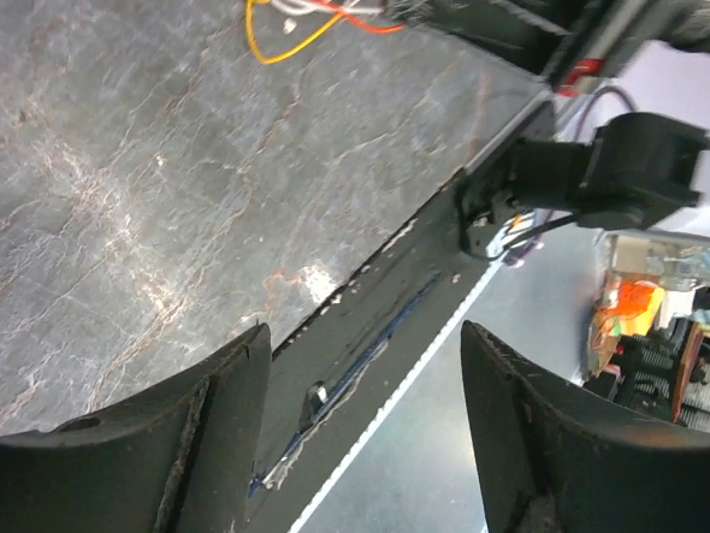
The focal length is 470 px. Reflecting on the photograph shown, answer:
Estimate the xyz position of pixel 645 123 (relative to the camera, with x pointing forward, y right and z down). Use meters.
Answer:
(0.352, 0.222, -0.109)

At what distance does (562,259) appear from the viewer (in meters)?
0.63

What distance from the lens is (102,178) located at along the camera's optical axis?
0.19 meters

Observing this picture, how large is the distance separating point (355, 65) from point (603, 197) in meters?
0.22

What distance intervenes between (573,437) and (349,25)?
0.866ft

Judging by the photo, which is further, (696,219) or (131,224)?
(696,219)

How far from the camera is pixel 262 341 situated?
13.7cm

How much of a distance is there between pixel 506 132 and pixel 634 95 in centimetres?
32.1

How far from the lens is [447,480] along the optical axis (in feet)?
1.60

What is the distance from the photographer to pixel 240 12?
22.0cm

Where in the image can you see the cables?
[303, 9]

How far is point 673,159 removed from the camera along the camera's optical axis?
341 mm

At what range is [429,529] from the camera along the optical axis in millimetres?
477

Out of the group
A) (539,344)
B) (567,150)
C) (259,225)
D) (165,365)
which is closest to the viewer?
(165,365)

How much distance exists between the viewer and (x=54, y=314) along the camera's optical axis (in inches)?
7.36

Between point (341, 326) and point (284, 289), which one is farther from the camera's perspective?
point (341, 326)

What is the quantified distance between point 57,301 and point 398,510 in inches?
13.79

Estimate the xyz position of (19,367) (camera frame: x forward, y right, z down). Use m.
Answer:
(0.182, -0.128, 0.039)
